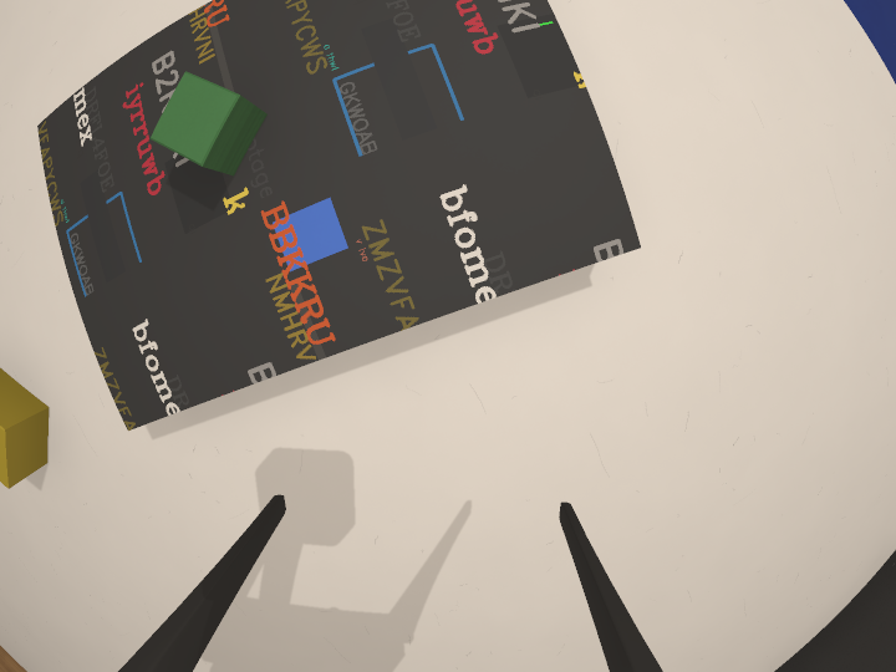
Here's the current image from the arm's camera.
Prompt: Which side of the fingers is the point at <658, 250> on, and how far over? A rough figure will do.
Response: Right by 4 inches.

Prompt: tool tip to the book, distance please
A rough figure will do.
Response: 4 inches.

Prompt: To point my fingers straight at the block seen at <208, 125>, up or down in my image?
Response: Up.

